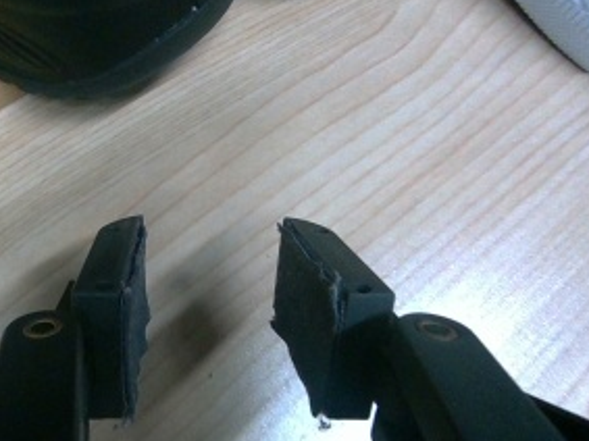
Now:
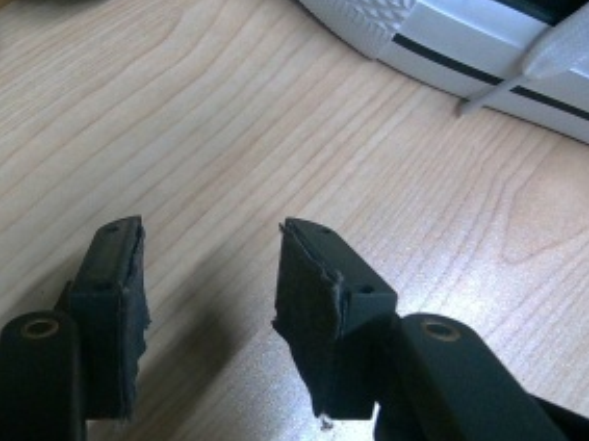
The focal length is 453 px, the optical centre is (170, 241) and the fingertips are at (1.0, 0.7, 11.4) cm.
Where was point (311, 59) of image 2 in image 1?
[524, 64]
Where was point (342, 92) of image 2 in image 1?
[555, 101]
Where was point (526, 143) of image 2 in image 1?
out of view
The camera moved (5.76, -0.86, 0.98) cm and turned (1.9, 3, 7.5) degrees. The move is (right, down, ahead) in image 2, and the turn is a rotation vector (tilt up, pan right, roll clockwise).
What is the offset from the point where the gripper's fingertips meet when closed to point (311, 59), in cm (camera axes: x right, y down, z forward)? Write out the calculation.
In image 1: (524, 64)
Lens distortion: small
Without the rotation = (524, 64) rotated by (-1.9, -3, -7.5) degrees = (460, 46)
Parallax in x = 460 - 311 = 149 px
Pixels from centre = 460 - 170 = 290 px
Depth = (focal length × move right - pixels from centre × move ahead) / parallax = (453 × 5.76 - 290 × 0.98) / 149 = (2609.28 - 284.2) / 149 = 2325.08 / 149 = 15.6 cm
Right of the camera = (x - centre x) × depth / focal length = (311 - 170) × 15.6 / 453 = 4.9 cm
Down from the camera = (y - centre y) × depth / focal length = (59 - 241) × 15.6 / 453 = -6.3 cm
From the fingertips = (right, down, depth) - fingertips = (4.9, -6.3, 15.6) - (1.0, 0.7, 11.4) = (3.9, -7.0, 4.2) cm
Would closing now pinch that exact spot? no
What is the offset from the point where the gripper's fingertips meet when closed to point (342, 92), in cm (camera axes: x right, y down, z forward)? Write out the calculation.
In image 1: (555, 101)
Lens distortion: small
Without the rotation = (555, 101) rotated by (-1.9, -3, -7.5) degrees = (493, 78)
Parallax in x = 493 - 342 = 151 px
Pixels from centre = 493 - 170 = 323 px
Depth = (focal length × move right - pixels from centre × move ahead) / parallax = (453 × 5.76 - 323 × 0.98) / 151 = (2609.28 - 316.54) / 151 = 2292.74 / 151 = 15.2 cm
Right of the camera = (x - centre x) × depth / focal length = (342 - 170) × 15.2 / 453 = 5.8 cm
Down from the camera = (y - centre y) × depth / focal length = (92 - 241) × 15.2 / 453 = -5.0 cm
From the fingertips = (right, down, depth) - fingertips = (5.8, -5.0, 15.2) - (1.0, 0.7, 11.4) = (4.8, -5.7, 3.8) cm
Would closing now pinch that exact spot? no
